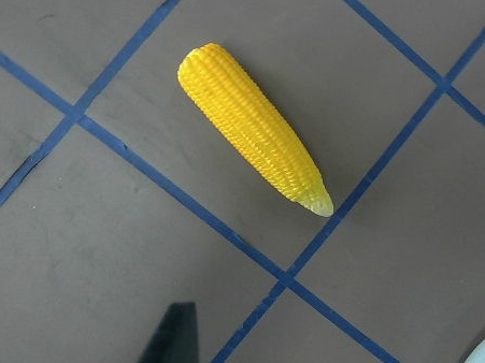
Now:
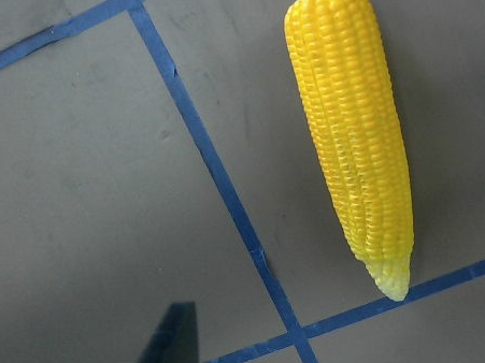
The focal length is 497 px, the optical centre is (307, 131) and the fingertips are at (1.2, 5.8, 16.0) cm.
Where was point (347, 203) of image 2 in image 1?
[268, 167]
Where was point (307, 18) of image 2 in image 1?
[190, 71]
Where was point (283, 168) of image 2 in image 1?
[221, 172]
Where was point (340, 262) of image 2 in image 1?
[286, 214]
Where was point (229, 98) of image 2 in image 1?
[167, 146]
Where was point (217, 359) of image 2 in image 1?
[242, 325]
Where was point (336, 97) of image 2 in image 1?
[229, 107]
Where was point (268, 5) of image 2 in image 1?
[165, 79]
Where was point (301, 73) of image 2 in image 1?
[203, 105]
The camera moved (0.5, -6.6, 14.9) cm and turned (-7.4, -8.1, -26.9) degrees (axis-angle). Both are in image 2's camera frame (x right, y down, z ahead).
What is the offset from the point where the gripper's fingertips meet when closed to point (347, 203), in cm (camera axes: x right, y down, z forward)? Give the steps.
Same point in image 1: (268, 167)
Lens distortion: small
Corrected for the turn = (268, 167) rotated by (7.4, 8.1, 26.9) degrees = (339, 100)
Parallax in y = 100 - 203 = -103 px
Pixels from centre = 100 - 131 = -31 px
Depth = (focal length * move down - pixels from centre * move ahead) / parallax = (497 * (-6.6) - (-31) * 14.9) / (-103) = (-3280.2 - (-461.9)) / (-103) = -2818.3 / (-103) = 27.4 cm
Right of the camera = (x - centre x) * depth / focal length = (347 - 307) * 27.4 / 497 = 2.2 cm
Down from the camera = (y - centre y) * depth / focal length = (203 - 131) * 27.4 / 497 = 4.0 cm
Offset = (right, down, depth) - fingertips = (2.2, 4.0, 27.4) - (1.2, 5.8, 16.0) = (1.0, -1.8, 11.4) cm
Between the fingers? no
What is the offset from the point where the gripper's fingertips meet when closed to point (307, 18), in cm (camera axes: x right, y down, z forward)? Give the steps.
Same point in image 1: (190, 71)
Lens distortion: small
Corrected for the turn = (190, 71) rotated by (7.4, 8.1, 26.9) degrees = (312, -23)
Parallax in y = -23 - 18 = -41 px
Pixels from centre = -23 - 131 = -154 px
Depth = (focal length * move down - pixels from centre * move ahead) / parallax = (497 * (-6.6) - (-154) * 14.9) / (-41) = (-3280.2 - (-2294.6)) / (-41) = -985.6 / (-41) = 24.0 cm
Right of the camera = (x - centre x) * depth / focal length = (307 - 307) * 24.0 / 497 = 0.0 cm
Down from the camera = (y - centre y) * depth / focal length = (18 - 131) * 24.0 / 497 = -5.5 cm
Offset = (right, down, depth) - fingertips = (0.0, -5.5, 24.0) - (1.2, 5.8, 16.0) = (-1.2, -11.3, 8.0) cm
Between the fingers? no
